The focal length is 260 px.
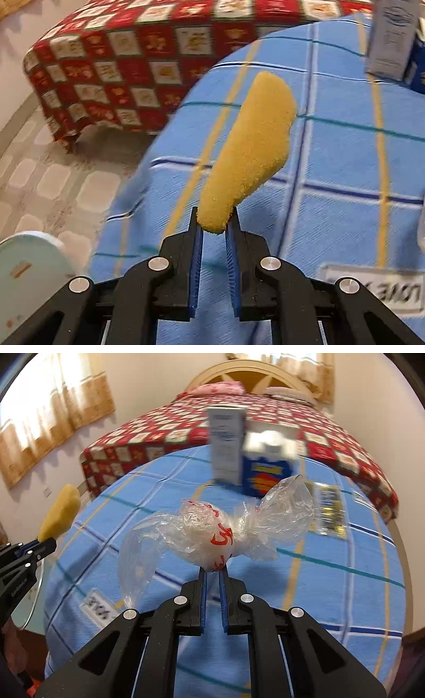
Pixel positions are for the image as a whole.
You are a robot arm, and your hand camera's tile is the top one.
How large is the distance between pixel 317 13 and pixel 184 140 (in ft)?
1.41

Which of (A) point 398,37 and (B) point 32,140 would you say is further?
(B) point 32,140

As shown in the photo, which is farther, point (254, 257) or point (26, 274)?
point (26, 274)

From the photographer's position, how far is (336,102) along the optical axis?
0.25 m

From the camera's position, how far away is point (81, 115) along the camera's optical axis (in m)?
0.93

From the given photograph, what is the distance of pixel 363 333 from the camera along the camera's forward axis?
0.149 feet

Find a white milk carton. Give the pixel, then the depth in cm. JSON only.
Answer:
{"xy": [394, 34], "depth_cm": 21.6}

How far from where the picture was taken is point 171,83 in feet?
2.25

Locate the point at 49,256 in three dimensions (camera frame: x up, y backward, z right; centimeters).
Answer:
(-10.9, -26.2, -20.1)

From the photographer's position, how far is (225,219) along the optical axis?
10.5 centimetres

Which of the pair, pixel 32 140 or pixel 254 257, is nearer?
pixel 254 257

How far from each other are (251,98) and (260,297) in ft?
0.28

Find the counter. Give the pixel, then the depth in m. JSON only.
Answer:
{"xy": [329, 169], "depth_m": 0.205}

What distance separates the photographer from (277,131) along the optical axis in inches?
4.39

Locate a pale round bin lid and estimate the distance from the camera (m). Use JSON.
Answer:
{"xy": [13, 286], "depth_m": 0.245}

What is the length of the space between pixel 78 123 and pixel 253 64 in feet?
2.94

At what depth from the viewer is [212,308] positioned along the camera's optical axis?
15.3 centimetres

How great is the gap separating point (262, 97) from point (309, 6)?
19.43 inches

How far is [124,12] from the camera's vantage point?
593mm

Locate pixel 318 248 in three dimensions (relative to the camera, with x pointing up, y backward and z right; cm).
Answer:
(-5.6, -17.1, 7.6)
